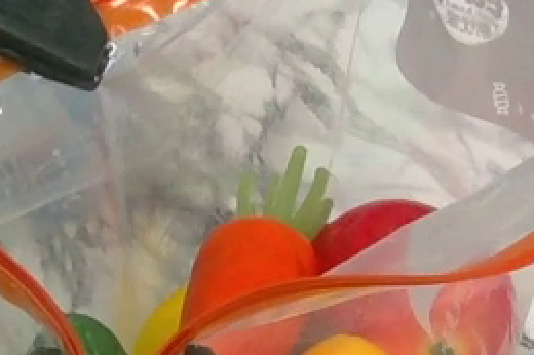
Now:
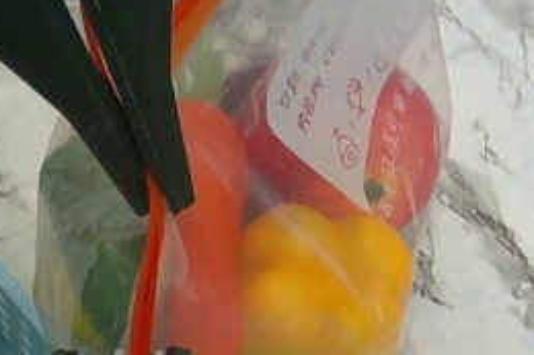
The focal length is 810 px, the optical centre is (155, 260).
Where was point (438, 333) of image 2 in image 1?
out of view
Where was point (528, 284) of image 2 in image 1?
out of view
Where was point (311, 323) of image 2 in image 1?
out of view
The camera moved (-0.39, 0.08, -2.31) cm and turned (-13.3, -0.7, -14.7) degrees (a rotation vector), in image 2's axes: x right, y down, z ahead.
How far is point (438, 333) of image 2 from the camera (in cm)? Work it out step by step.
Match in image 1: out of view, so can't triangulate
Estimated depth: about 39.7 cm
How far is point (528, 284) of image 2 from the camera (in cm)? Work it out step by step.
Match in image 1: out of view, so can't triangulate
Estimated depth: about 41.2 cm
